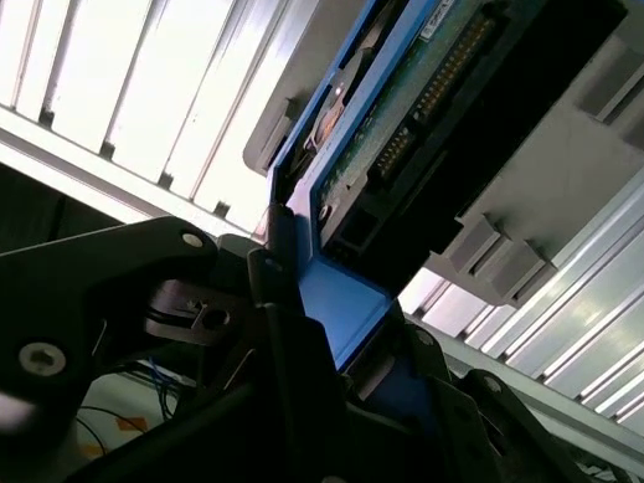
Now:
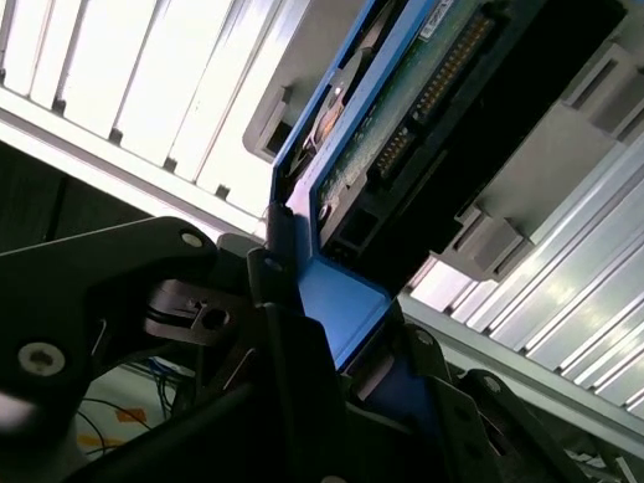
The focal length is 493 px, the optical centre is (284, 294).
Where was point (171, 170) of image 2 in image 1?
[167, 187]
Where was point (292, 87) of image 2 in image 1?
[295, 100]
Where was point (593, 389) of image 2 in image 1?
[615, 418]
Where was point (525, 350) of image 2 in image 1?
[543, 377]
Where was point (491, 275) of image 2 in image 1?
[510, 300]
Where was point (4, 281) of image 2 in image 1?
on the gripper
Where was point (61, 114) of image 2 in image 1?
[49, 127]
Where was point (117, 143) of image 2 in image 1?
[108, 158]
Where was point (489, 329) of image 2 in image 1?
[505, 355]
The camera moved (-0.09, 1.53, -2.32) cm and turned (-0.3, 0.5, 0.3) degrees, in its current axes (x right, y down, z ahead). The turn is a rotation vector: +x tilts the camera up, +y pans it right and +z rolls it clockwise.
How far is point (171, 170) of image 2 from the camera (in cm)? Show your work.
Match in image 1: (167, 187)
Lens distortion: small
Corrected for the turn = (167, 187) rotated by (0.3, -0.5, -0.3) degrees = (162, 185)
Parallax in y = 185 - 170 = 15 px
Pixels from centre = 185 - 294 = -109 px
Depth = (focal length · move down - pixels from centre · move ahead) / parallax = (493 · 1.53 - (-109) · (-2.32)) / 15 = (754.29 - 252.88) / 15 = 501.41 / 15 = 33.4 cm
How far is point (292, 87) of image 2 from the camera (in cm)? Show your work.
Match in image 1: (295, 100)
Lens distortion: small
Corrected for the turn = (295, 100) rotated by (0.3, -0.5, -0.3) degrees = (290, 97)
Parallax in y = 97 - 87 = 10 px
Pixels from centre = 97 - 294 = -197 px
Depth = (focal length · move down - pixels from centre · move ahead) / parallax = (493 · 1.53 - (-197) · (-2.32)) / 10 = (754.29 - 457.04) / 10 = 297.25 / 10 = 29.7 cm
